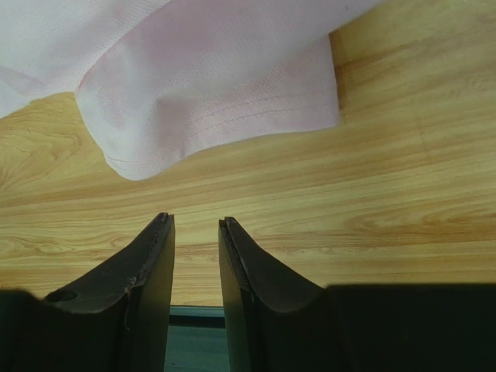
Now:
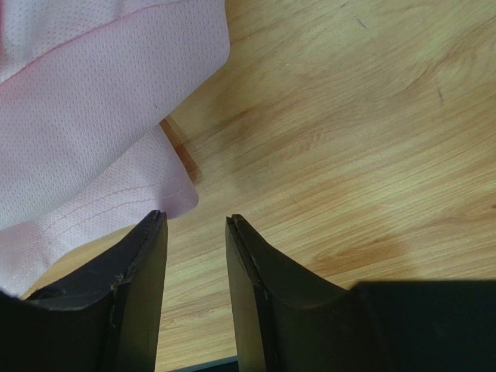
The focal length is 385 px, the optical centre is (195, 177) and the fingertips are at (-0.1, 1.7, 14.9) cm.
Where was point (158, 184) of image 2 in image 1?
[310, 94]
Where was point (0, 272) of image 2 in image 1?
[151, 143]
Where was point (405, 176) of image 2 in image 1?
out of view
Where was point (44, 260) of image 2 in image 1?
[182, 151]
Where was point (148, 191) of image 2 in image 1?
[298, 100]
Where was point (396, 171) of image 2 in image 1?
out of view
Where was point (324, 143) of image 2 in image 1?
[477, 92]
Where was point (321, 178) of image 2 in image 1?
[460, 130]
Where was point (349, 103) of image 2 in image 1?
out of view
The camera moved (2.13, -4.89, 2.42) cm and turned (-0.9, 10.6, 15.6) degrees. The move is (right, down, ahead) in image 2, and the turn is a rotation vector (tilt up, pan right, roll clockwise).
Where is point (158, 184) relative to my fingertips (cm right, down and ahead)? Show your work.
In image 1: (310, 94)
Lens distortion: small
With the camera's turn undone = (310, 94) rotated by (0.9, -10.6, -15.6) degrees = (211, 73)
Parallax in y = 73 - 184 = -111 px
Pixels from centre = 73 - 177 = -104 px
Depth = (focal length * move down - pixels from centre * move ahead) / parallax = (385 * (-4.89) - (-104) * 2.42) / (-111) = (-1882.65 - (-251.68)) / (-111) = -1630.97 / (-111) = 14.7 cm
Right of the camera = (x - centre x) * depth / focal length = (158 - 195) * 14.7 / 385 = -1.4 cm
Down from the camera = (y - centre y) * depth / focal length = (184 - 177) * 14.7 / 385 = 0.3 cm
Offset = (right, down, depth) - fingertips = (-1.4, 0.3, 14.7) - (-0.1, 1.7, 14.9) = (-1.3, -1.4, -0.2) cm
Between the fingers? maybe
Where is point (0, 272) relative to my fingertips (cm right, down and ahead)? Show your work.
In image 1: (151, 143)
Lens distortion: small
With the camera's turn undone = (151, 143) rotated by (0.9, -10.6, -15.6) degrees = (68, 159)
Parallax in y = 159 - 272 = -113 px
Pixels from centre = 159 - 177 = -18 px
Depth = (focal length * move down - pixels from centre * move ahead) / parallax = (385 * (-4.89) - (-18) * 2.42) / (-113) = (-1882.65 - (-43.56)) / (-113) = -1839.09 / (-113) = 16.3 cm
Right of the camera = (x - centre x) * depth / focal length = (0 - 195) * 16.3 / 385 = -8.3 cm
Down from the camera = (y - centre y) * depth / focal length = (272 - 177) * 16.3 / 385 = 4.0 cm
Offset = (right, down, depth) - fingertips = (-8.3, 4.0, 16.3) - (-0.1, 1.7, 14.9) = (-8.2, 2.3, 1.4) cm
Between the fingers? no
